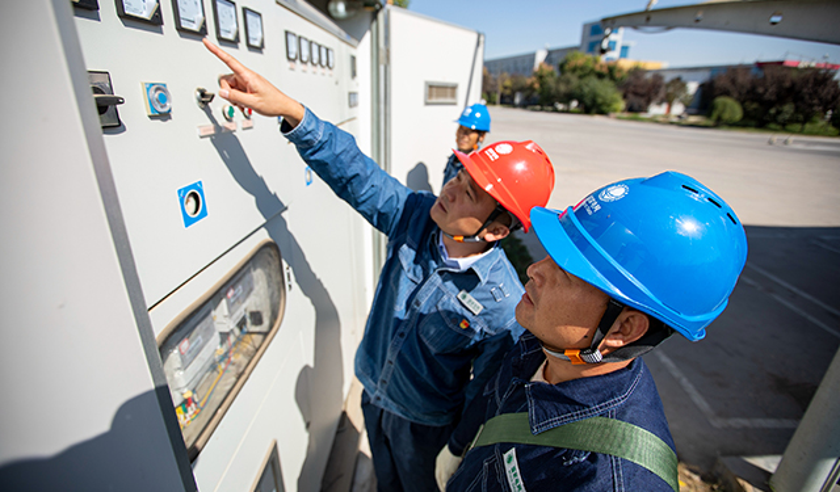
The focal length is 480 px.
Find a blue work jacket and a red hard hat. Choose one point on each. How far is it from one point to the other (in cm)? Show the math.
Blue work jacket: pixel (418, 290), depth ≈ 113.7 cm
Red hard hat: pixel (512, 176), depth ≈ 104.1 cm
Offset across the image ≈ 33.1 cm
Depth offset = 113.7 - 104.1 = 9.6 cm
Total distance = √(offset across the image² + depth offset²) = √(33.1² + 9.6²) = 34.5 cm
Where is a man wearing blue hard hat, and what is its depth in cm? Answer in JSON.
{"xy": [467, 137], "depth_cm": 249.8}
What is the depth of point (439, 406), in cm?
114.4
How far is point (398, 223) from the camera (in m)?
1.193
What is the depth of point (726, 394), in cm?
211.6
